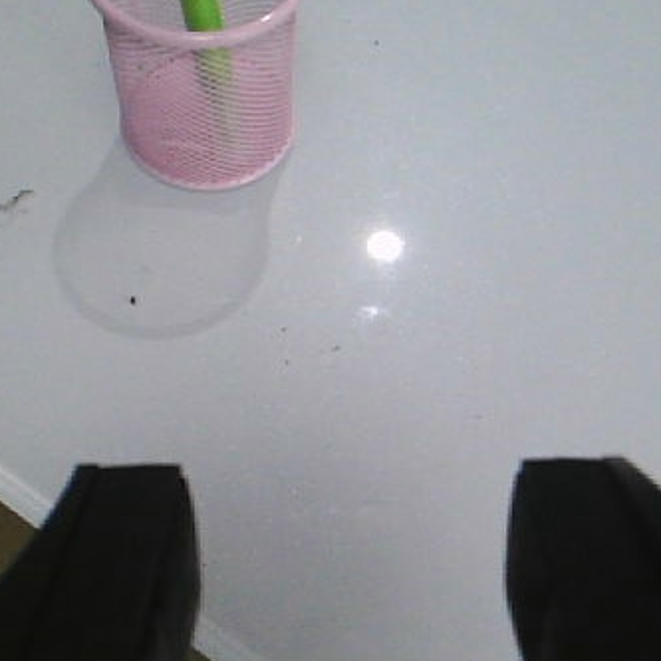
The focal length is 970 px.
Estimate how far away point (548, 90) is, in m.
0.489
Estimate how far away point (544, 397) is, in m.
0.405
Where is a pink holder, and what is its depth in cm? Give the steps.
Pixel: (205, 96)
Opposite edges: (105, 26), (293, 46)
Span in pixels = √((293 − 105)² + (46 − 26)²) = 189 px
Physical span ≈ 7.3 cm
Distance from the camera = focal length × physical span ÷ span in pixels = 970 × 7.3 ÷ 189 = 37.5 cm
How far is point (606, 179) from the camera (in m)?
0.463
